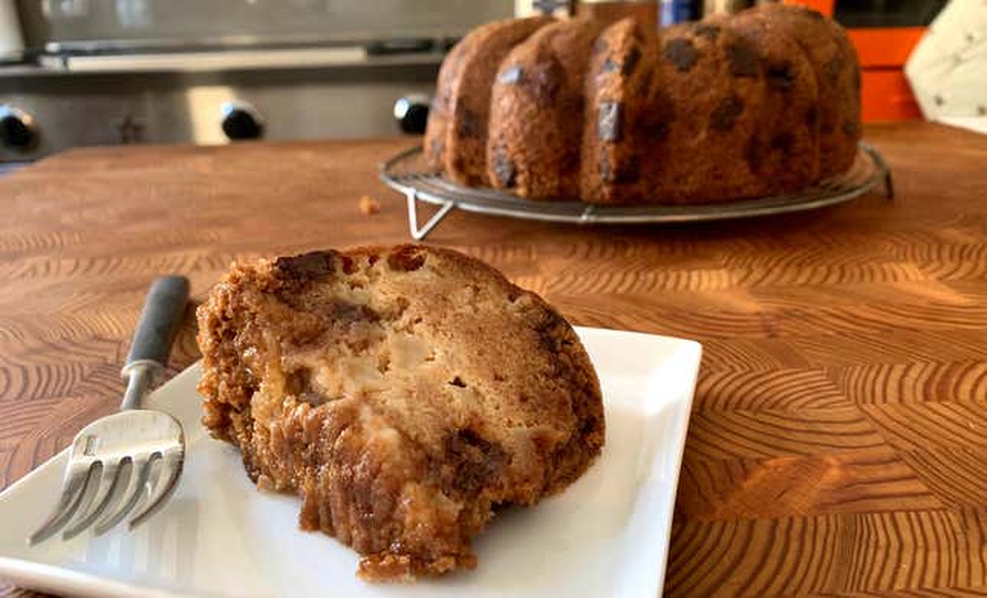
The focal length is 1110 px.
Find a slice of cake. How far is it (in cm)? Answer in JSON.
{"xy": [398, 395], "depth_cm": 28.4}
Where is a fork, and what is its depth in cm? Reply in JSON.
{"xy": [126, 435], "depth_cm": 31.1}
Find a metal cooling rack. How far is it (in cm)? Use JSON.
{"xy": [602, 214], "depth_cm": 52.8}
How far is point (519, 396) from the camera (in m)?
0.29
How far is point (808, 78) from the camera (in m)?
0.55
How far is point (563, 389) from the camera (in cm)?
30.3
